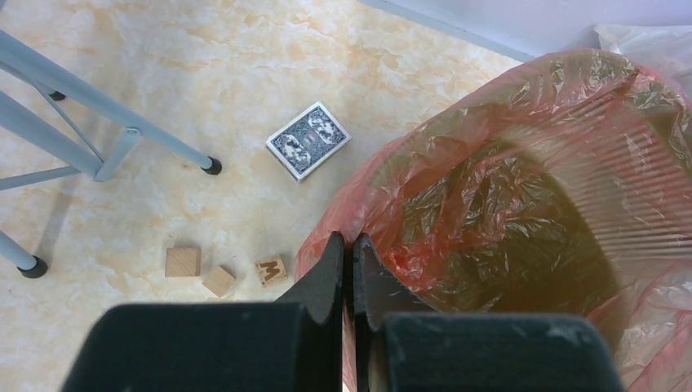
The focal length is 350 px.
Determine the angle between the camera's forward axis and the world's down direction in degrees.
18
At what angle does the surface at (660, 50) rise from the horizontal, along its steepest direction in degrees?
50
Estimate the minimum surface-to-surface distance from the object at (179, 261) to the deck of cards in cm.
13.3
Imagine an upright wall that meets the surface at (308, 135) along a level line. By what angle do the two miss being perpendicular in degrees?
1
